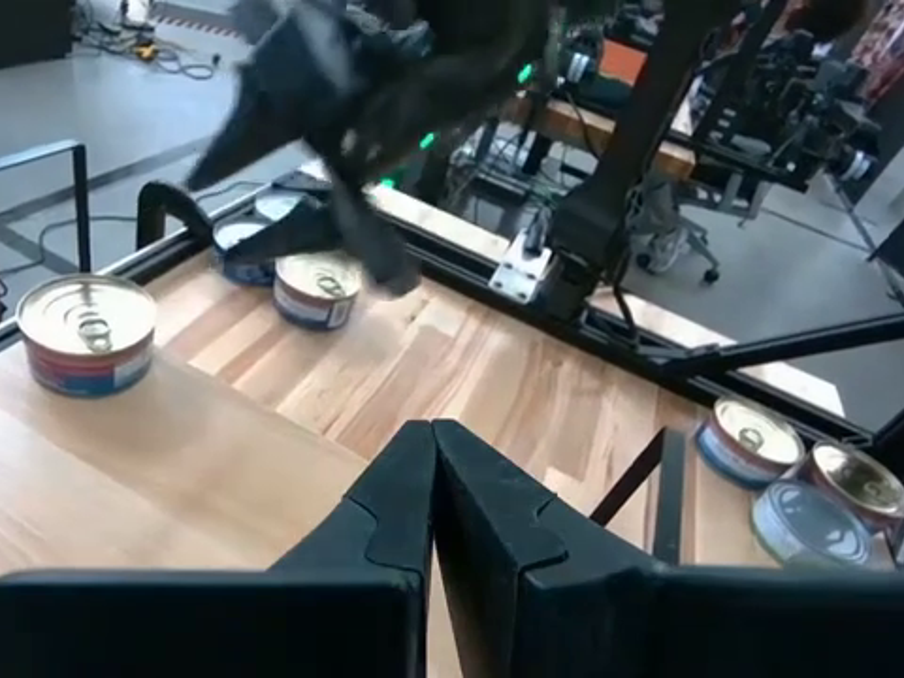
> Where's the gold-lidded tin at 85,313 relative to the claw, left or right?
left
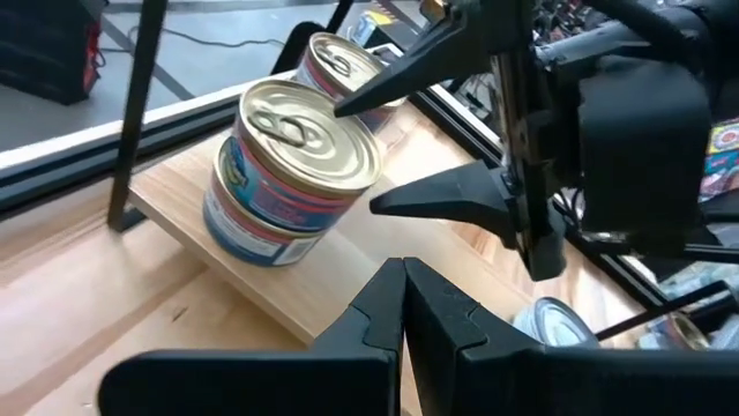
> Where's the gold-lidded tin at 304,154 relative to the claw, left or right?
left
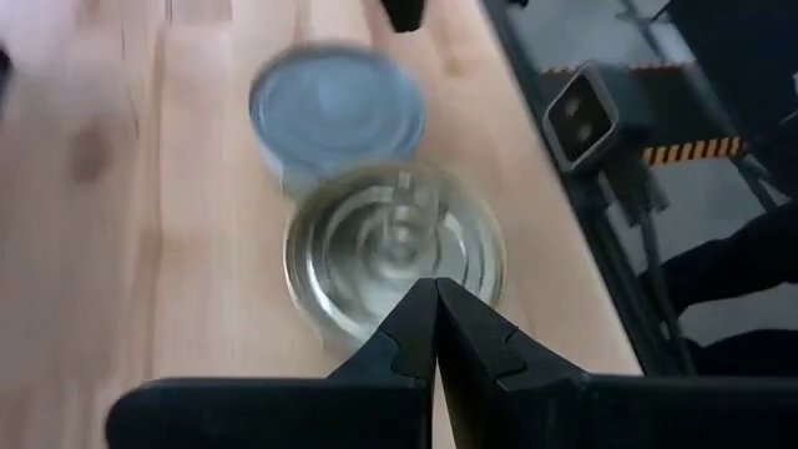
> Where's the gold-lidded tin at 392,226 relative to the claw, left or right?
left
